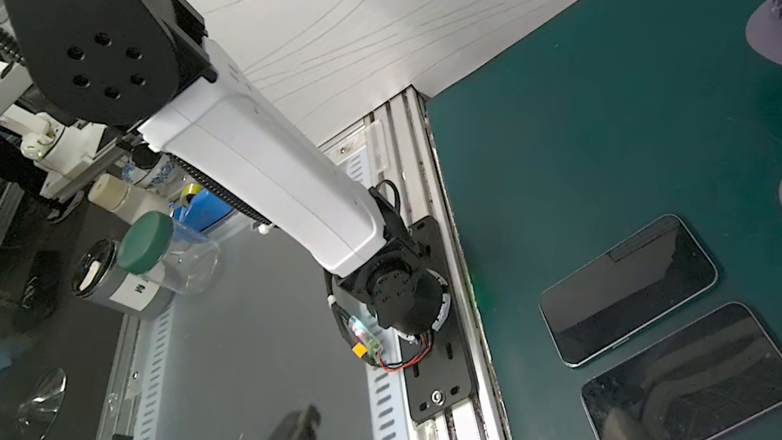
> What's the biggest dimension of the phone @ (655, 269)? Round it.
about 15 centimeters
